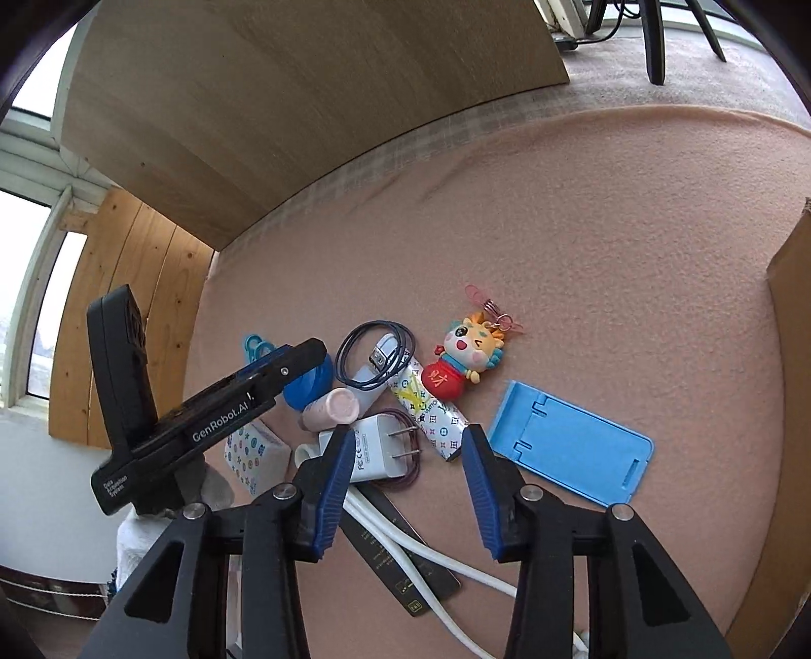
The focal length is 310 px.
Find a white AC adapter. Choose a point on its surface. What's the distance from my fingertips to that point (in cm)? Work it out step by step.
Where the fingertips would meet: at (409, 438), depth ≈ 12.9 cm
White AC adapter: at (381, 438), depth ≈ 16.2 cm
Ahead = object depth − fingertip depth = 16.2 − 12.9 = 3.3 cm
Right of the fingertips ≈ -1.5 cm
Down from the fingertips ≈ 0.9 cm
Total distance = √(ahead² + right² + down²) = √(3.3² + (-1.5)² + 0.9²) = 3.7 cm
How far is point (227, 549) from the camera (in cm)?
6.1
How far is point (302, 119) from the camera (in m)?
0.23
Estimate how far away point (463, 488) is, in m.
0.15
